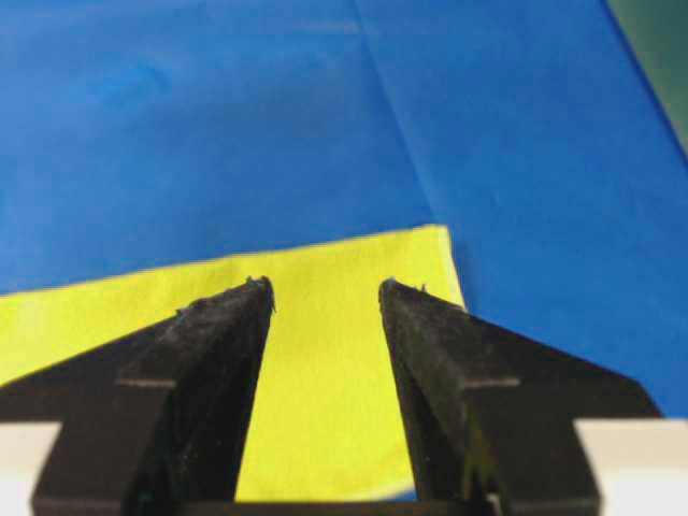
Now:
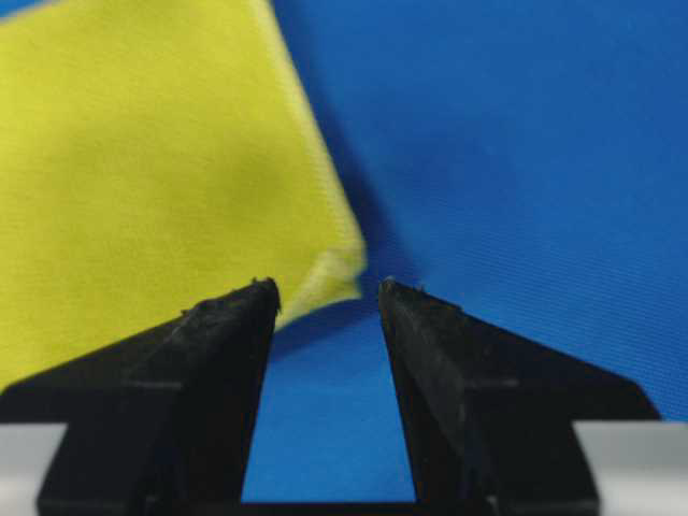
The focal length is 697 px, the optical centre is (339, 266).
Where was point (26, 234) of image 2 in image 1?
[275, 391]
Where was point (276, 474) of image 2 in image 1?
out of view
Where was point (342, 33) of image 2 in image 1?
[494, 302]
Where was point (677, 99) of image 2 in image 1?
out of view
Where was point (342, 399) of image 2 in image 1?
out of view
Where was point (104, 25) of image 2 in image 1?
[345, 268]
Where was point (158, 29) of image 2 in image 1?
[379, 277]
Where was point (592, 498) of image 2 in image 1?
on the gripper
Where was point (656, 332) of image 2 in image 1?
out of view
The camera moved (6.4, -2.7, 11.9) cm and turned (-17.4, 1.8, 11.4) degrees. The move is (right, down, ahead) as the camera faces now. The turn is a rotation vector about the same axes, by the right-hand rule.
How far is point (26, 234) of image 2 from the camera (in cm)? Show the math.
In image 1: (275, 391)
Lens distortion: small
Without the rotation = (275, 391) rotated by (17.4, -1.8, -11.4) degrees = (258, 191)
Shift in x = 258 - 26 = 232 px
Pixels from centre = 258 - 339 = -81 px
Depth = (focal length * move right - pixels from centre * move ahead) / shift = (697 * 6.4 - (-81) * 11.9) / 232 = (4460.8 - (-963.9)) / 232 = 5424.7 / 232 = 23.4 cm
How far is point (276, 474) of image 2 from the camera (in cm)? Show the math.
In image 1: out of view, so can't triangulate
Depth by eye ~ 22.0 cm
